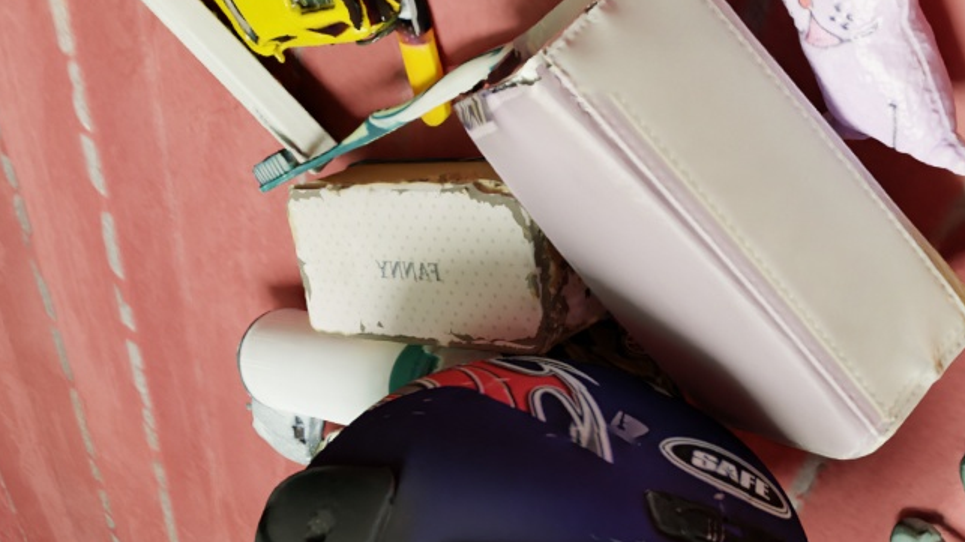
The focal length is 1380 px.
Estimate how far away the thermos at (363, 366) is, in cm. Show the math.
Opposite edges: (237, 364), (491, 354)
Actual size across the line of sight: about 14.8 cm
Size in the image = sqrt((491 - 237)^2 + (364 - 354)^2) = 254 px
Depth = focal length * actual size / size in the image = 1380 * 14.8 / 254 = 80.4 cm
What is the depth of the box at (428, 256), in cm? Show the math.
Opposite edges: (307, 311), (606, 311)
Actual size across the line of sight: about 15.0 cm
Size in the image = 606 - 307 = 299 px
Depth = focal length * actual size / size in the image = 1380 * 15.0 / 299 = 69.2 cm
